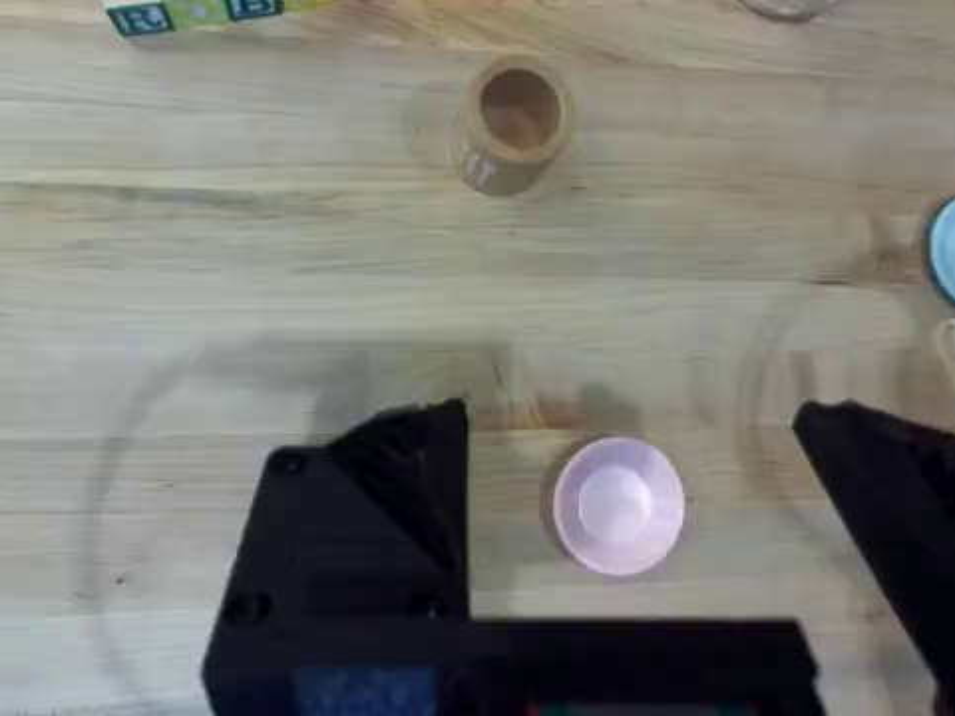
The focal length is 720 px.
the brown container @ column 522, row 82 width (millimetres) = 57
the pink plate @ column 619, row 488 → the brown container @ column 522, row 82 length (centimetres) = 23.6
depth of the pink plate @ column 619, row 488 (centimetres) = 42.8
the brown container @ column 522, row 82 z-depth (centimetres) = 39.1
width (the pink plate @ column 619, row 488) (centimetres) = 7.8
